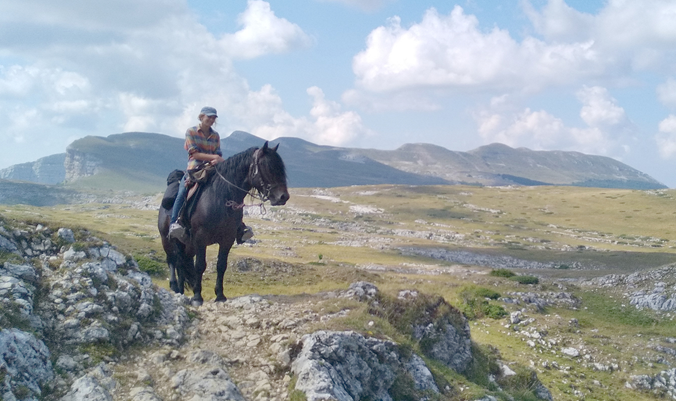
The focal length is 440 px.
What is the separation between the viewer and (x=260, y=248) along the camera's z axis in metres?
51.4

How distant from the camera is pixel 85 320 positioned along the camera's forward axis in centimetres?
802

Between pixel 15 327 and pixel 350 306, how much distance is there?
6.76 m

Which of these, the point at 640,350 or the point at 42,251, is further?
the point at 640,350

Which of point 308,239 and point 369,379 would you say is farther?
point 308,239

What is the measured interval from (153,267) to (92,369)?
15210mm

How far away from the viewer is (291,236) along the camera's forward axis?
68922 millimetres

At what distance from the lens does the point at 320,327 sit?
9385mm

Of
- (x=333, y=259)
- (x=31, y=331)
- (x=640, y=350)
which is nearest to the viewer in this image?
(x=31, y=331)

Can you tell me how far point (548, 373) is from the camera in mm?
16186

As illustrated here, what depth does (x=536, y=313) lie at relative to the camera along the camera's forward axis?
2284 cm

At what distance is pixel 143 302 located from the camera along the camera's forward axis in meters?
9.36

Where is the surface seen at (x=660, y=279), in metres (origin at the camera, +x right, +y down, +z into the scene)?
(18.40, 4.52, 25.15)

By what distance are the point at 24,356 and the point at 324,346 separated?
15.9 ft

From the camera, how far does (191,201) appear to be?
11.3 meters

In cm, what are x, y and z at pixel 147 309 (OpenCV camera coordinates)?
(-399, 229, 921)

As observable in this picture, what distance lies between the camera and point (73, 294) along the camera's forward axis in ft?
27.6

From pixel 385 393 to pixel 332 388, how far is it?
5.51 ft

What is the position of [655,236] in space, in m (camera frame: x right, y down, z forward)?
(54.04, 6.05, 75.00)

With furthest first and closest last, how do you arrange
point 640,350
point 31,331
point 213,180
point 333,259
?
point 333,259 > point 640,350 > point 213,180 > point 31,331

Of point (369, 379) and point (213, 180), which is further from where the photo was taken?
point (213, 180)

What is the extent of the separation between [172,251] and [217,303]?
2776mm

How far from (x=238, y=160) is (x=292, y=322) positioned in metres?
4.12
